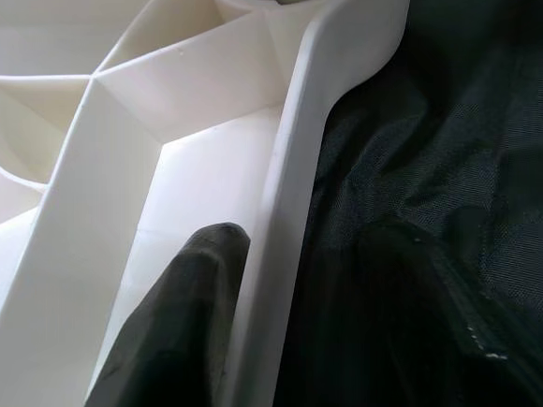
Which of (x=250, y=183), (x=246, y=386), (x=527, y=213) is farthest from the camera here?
(x=250, y=183)

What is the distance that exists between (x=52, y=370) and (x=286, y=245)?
7.4 cm

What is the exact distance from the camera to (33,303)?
0.313 feet

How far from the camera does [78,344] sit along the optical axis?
107 mm

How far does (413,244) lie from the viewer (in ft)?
0.250

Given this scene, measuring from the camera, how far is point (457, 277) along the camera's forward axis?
0.065 metres

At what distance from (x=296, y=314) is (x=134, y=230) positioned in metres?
0.070

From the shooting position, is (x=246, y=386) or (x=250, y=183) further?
(x=250, y=183)

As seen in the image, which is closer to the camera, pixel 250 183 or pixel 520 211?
pixel 520 211

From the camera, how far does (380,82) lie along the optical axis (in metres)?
0.125

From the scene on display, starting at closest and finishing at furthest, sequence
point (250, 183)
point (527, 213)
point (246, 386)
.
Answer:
point (246, 386) → point (527, 213) → point (250, 183)

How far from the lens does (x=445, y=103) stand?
11.4 centimetres

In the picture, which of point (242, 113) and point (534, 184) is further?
point (242, 113)

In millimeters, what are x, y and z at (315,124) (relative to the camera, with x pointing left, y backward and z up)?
(-12, -99, 21)

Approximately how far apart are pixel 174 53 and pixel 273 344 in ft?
0.293

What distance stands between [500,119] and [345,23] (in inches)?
2.11

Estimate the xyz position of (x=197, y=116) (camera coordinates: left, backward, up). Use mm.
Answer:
(27, -137, 32)

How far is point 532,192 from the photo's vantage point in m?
0.095

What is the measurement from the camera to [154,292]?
69mm

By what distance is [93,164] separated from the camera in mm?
117

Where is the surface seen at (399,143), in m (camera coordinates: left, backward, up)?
(-0.038, -0.111, 0.018)

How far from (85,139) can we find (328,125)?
7.6 centimetres

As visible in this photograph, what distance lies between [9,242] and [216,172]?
0.092 meters
